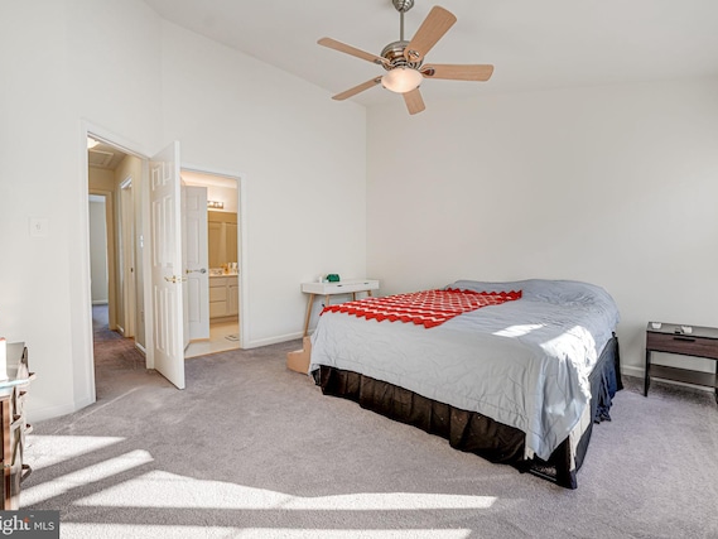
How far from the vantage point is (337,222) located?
17.7ft

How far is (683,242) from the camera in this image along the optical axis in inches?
128

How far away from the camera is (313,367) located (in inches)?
125

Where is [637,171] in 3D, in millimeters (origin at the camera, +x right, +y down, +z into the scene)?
(2637, -929, 3472)

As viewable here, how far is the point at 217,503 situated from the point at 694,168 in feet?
14.2

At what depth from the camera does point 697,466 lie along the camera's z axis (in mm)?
1990

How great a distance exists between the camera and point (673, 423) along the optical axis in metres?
2.51

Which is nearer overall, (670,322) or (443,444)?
(443,444)

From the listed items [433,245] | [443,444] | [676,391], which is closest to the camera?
[443,444]

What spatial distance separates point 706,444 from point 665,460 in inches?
16.5

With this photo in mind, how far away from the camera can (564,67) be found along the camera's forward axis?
3464 mm

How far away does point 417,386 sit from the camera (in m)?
2.43

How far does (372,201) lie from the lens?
5668 mm

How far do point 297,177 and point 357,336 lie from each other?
2.77 meters

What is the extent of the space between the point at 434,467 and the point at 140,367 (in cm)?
312

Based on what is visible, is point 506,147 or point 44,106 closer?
point 44,106

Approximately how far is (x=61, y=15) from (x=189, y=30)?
1427 millimetres

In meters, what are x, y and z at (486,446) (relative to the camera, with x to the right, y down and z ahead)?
(0.72, 0.99, 2.11)

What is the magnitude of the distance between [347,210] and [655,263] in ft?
12.1

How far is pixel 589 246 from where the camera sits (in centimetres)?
375

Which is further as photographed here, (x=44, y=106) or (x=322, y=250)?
(x=322, y=250)

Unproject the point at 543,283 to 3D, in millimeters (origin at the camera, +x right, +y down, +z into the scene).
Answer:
(1898, 142, 3824)

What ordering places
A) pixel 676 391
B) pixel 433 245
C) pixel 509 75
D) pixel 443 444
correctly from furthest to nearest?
pixel 433 245 > pixel 509 75 > pixel 676 391 > pixel 443 444
